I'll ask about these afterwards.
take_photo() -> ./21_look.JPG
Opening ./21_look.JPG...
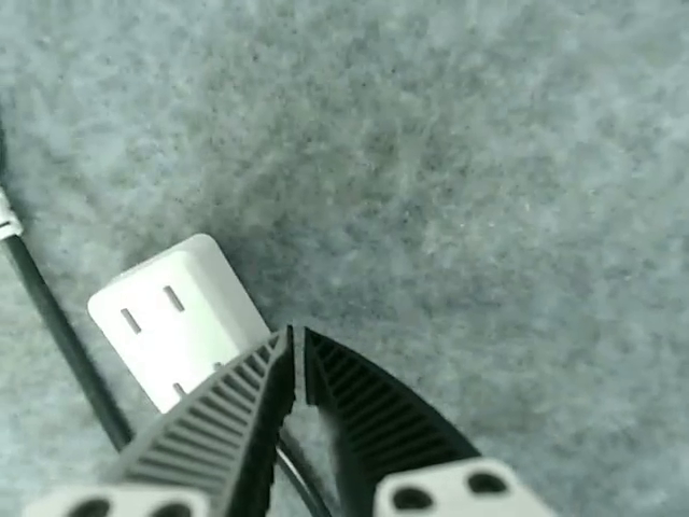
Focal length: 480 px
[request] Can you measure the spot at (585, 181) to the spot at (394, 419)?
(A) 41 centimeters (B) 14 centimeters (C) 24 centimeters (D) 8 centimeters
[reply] D
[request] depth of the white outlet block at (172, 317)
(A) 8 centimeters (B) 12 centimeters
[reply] B
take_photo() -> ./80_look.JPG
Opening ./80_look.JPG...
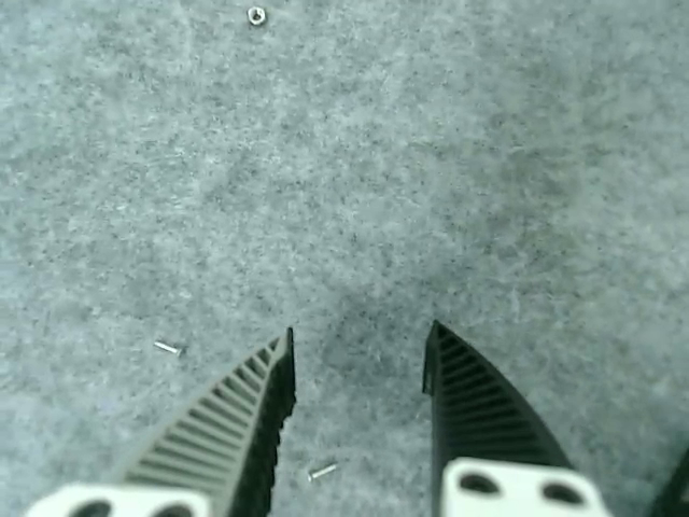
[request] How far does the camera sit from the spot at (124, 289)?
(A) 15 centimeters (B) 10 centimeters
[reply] A
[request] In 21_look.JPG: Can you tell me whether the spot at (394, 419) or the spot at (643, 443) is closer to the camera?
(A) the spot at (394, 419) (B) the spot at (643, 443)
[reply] A
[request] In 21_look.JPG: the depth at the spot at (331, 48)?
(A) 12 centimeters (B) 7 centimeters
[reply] A
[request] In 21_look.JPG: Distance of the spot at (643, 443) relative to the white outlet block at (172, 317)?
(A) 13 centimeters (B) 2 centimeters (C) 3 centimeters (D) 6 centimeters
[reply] A
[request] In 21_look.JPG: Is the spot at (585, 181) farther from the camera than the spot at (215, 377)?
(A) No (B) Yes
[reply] B
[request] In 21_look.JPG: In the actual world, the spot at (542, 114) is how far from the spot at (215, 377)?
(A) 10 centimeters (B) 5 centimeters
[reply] A
